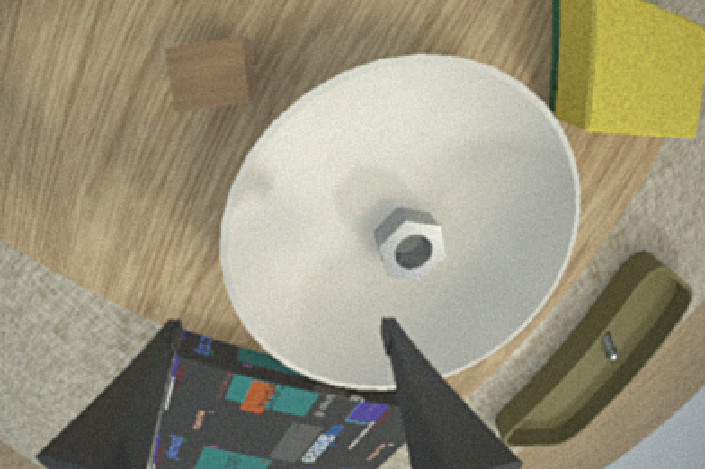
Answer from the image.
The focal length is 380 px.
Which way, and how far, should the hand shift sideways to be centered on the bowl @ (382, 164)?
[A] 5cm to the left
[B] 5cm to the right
B
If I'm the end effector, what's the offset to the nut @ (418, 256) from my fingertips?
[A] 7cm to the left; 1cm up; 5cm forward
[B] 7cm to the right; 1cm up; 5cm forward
B
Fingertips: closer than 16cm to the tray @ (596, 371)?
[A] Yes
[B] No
B
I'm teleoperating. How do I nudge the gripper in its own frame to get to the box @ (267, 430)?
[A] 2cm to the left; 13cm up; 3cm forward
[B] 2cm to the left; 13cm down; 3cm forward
B
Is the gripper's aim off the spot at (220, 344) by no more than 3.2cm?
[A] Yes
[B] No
B
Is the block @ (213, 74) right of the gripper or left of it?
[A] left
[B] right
A
